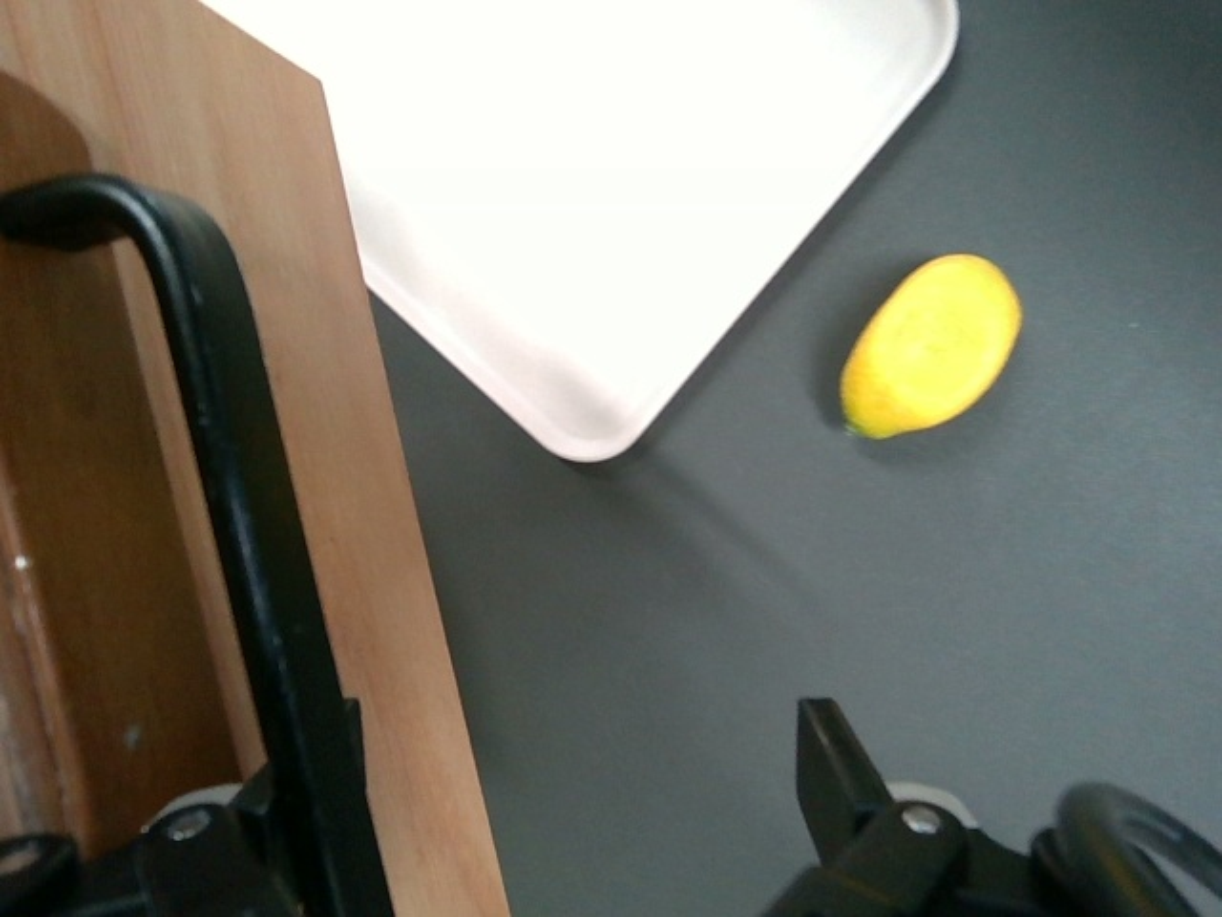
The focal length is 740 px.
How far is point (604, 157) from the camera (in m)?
0.35
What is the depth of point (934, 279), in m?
0.30
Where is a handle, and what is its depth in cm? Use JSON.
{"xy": [79, 211], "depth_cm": 11.3}
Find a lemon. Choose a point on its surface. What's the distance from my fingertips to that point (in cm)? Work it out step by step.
Where the fingertips would meet: at (573, 712), depth: about 15.5 cm
Lemon: at (930, 352), depth: about 29.6 cm
Ahead = object depth - fingertip depth = 29.6 - 15.5 = 14.1 cm
Right of the fingertips: about 13.5 cm
Down from the fingertips: about -9.6 cm
Straight-line distance = sqrt(ahead^2 + right^2 + down^2) = sqrt(14.1^2 + 13.5^2 + (-9.6)^2) = 21.8 cm
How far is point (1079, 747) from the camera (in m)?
0.34
